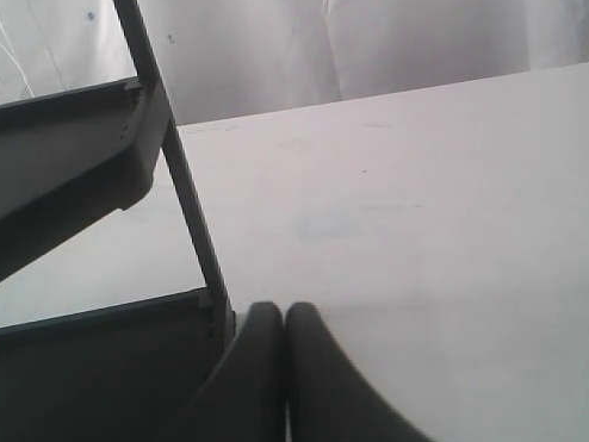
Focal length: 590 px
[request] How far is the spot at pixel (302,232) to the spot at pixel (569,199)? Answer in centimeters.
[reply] 20.4 centimeters
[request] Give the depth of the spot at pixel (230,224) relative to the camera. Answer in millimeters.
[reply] 516 millimeters
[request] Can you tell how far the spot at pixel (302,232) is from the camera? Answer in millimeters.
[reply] 485 millimeters
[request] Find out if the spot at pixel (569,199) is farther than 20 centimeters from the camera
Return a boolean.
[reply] True
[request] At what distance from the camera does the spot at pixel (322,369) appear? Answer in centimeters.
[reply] 9.0 centimeters
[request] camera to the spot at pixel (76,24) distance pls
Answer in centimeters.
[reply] 69.9 centimeters
